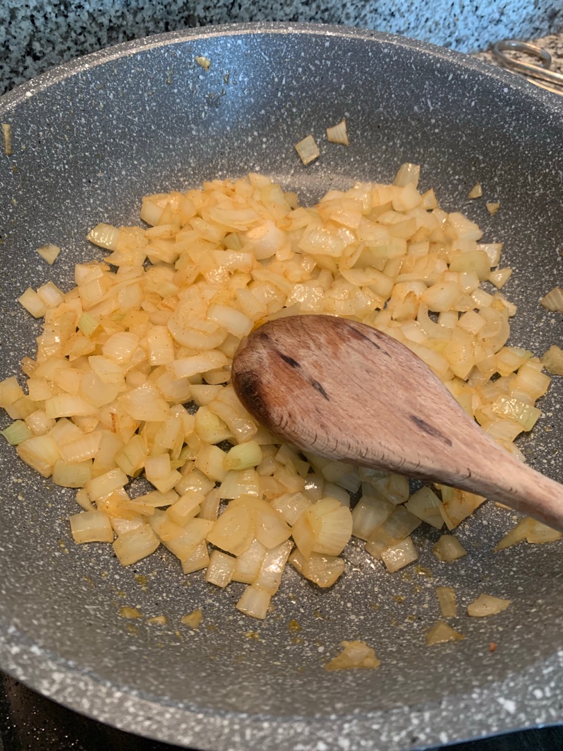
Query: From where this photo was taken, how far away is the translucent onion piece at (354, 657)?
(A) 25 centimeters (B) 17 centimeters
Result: A
